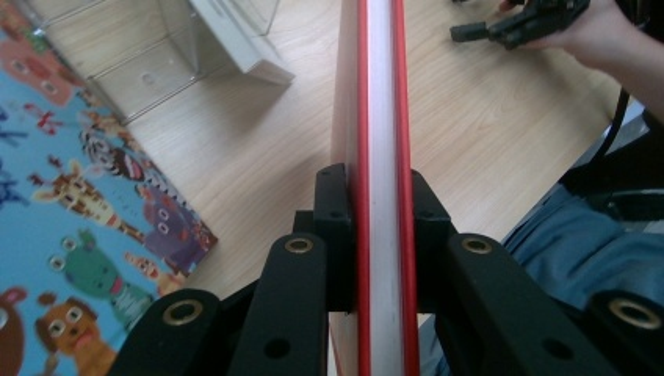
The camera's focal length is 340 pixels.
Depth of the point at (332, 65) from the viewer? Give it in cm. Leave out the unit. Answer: 36.7
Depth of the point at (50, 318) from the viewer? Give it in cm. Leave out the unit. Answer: 14.4
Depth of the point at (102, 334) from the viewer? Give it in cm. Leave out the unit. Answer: 16.1
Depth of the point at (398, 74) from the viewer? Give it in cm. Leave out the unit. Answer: 8.7
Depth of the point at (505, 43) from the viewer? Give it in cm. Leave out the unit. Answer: 38.1
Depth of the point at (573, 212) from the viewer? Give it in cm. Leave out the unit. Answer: 46.9
